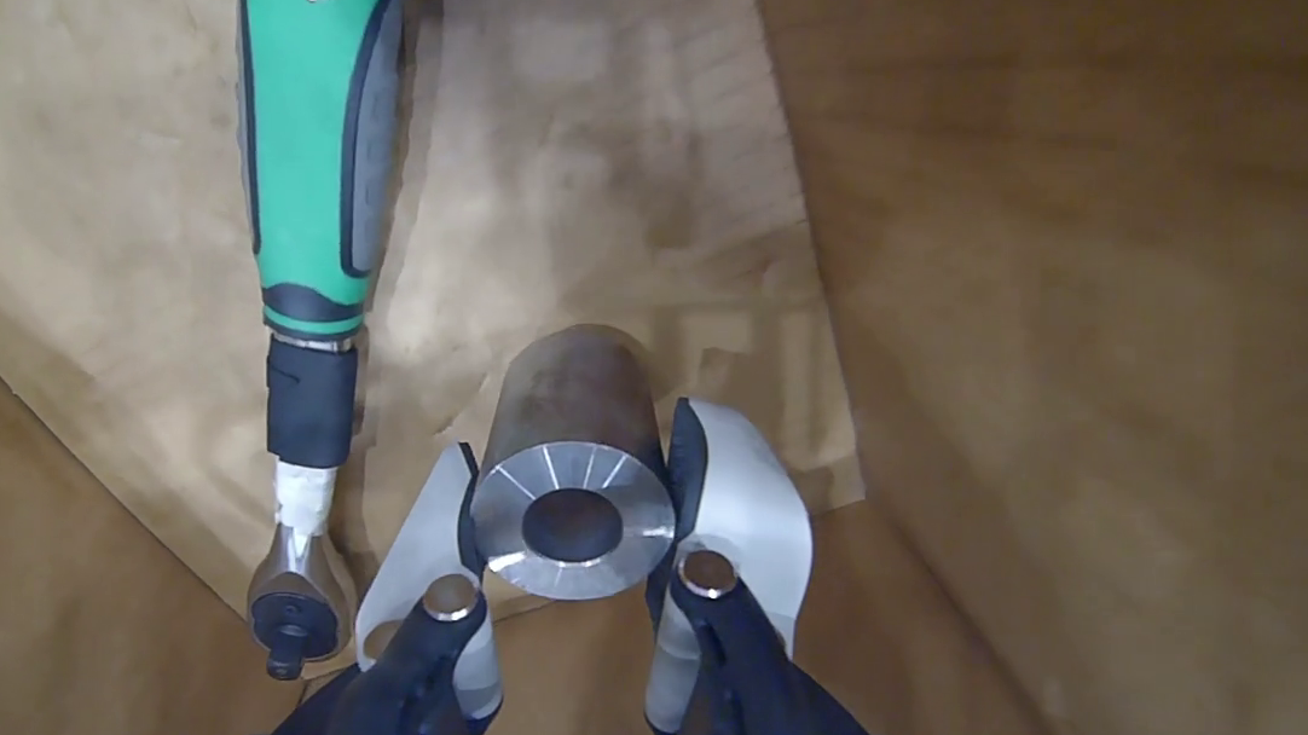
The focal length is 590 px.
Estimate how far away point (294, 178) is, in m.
0.113
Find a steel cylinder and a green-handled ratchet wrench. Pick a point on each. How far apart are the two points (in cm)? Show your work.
Steel cylinder: pixel (573, 508), depth: about 10.8 cm
Green-handled ratchet wrench: pixel (320, 21), depth: about 9.9 cm
Difference across the image: about 9.7 cm
Depth difference = 10.8 - 9.9 = 0.9 cm
Distance = sqrt(difference across the image^2 + depth difference^2) = sqrt(9.7^2 + 0.9^2) = 9.7 cm
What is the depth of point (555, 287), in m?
0.150
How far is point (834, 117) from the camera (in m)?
0.103
